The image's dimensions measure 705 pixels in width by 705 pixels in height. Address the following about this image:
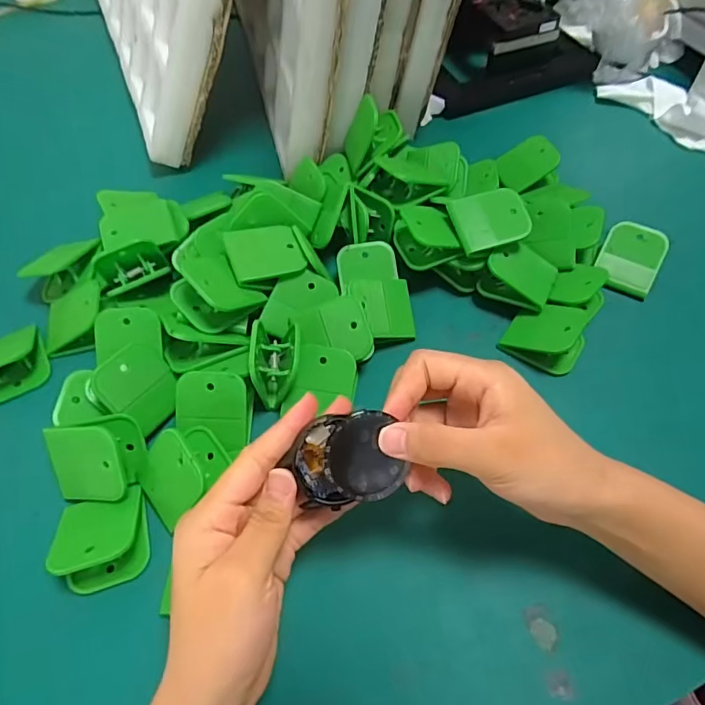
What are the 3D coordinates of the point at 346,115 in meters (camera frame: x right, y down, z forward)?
(-0.005, -0.207, 0.440)

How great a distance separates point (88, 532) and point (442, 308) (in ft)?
0.948

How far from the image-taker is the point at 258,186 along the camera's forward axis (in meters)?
0.419

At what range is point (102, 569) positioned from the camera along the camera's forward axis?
1.017ft

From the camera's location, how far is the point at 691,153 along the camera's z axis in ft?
1.595

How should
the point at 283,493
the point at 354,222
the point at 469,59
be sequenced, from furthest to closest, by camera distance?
the point at 469,59
the point at 354,222
the point at 283,493

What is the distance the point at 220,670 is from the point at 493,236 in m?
0.312

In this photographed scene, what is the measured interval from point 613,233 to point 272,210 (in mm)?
279

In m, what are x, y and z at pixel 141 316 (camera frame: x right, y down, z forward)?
(-0.152, -0.026, 0.372)

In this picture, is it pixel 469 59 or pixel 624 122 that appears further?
pixel 469 59

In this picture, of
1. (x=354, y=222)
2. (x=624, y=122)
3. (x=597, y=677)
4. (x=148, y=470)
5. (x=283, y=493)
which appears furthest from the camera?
(x=624, y=122)

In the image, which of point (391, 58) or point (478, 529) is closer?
point (478, 529)

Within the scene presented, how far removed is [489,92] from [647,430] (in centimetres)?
39.3

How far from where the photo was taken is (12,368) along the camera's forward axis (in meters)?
0.388

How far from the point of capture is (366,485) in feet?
0.792

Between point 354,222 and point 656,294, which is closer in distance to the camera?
point 354,222

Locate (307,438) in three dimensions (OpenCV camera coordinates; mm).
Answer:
(-22, 43, 252)

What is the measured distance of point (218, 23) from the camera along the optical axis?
412 mm

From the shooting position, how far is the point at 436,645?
0.943 feet

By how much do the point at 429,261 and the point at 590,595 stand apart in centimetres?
25.2

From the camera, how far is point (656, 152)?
0.506m

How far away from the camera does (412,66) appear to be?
1.486ft

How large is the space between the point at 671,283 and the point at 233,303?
0.390 meters
